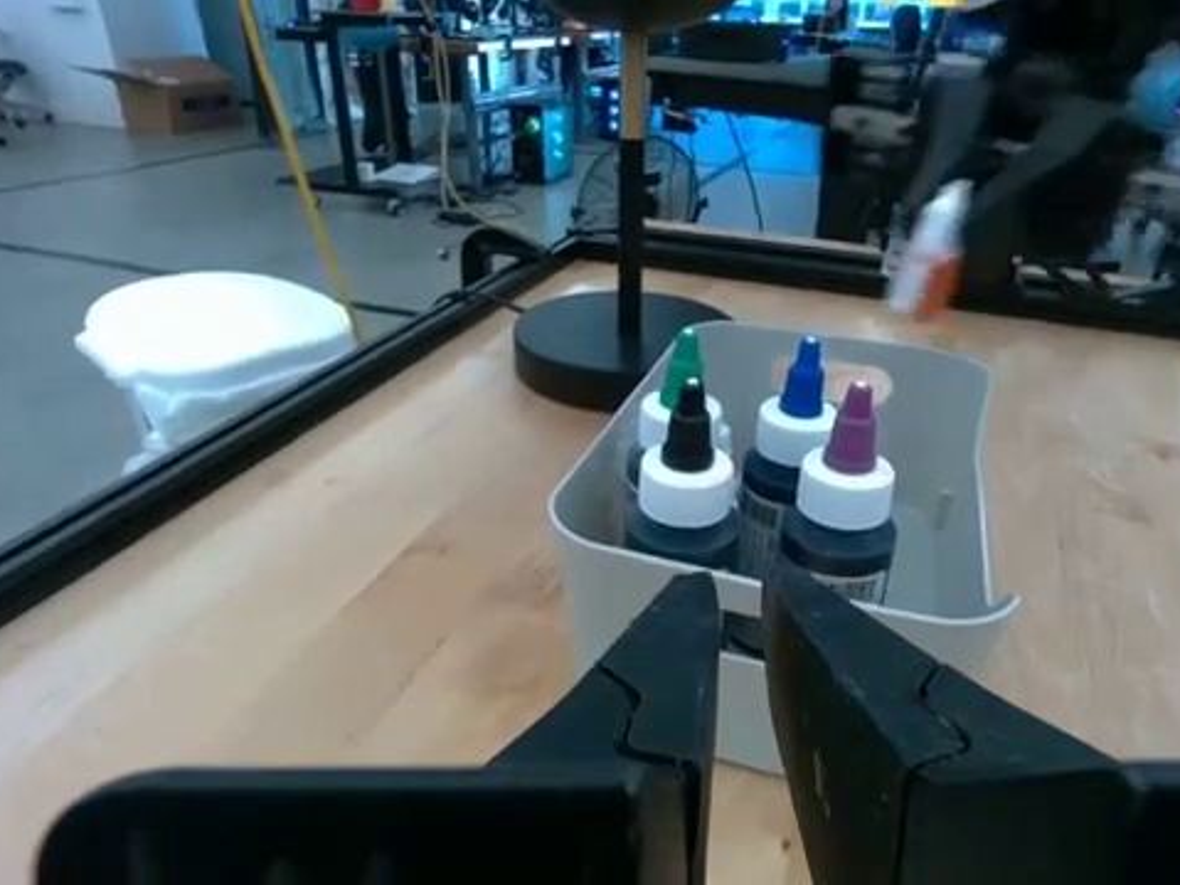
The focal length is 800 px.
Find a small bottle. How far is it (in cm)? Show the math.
Position in the image: (841, 538)
Edge pixels: (801, 480), (893, 498)
Size in pixels = sqrt((893 - 801)**2 + (498 - 480)**2) = 94 px
Real size ~ 2.7 cm
Depth = focal length * real size / size in pixels = 800 * 2.7 / 94 = 23.0 cm
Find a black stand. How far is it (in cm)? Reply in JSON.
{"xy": [594, 338], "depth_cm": 51.1}
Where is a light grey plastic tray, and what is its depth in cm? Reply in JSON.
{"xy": [944, 491], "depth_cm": 36.2}
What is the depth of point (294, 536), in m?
0.36
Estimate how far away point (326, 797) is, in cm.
3.5
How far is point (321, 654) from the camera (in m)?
0.30
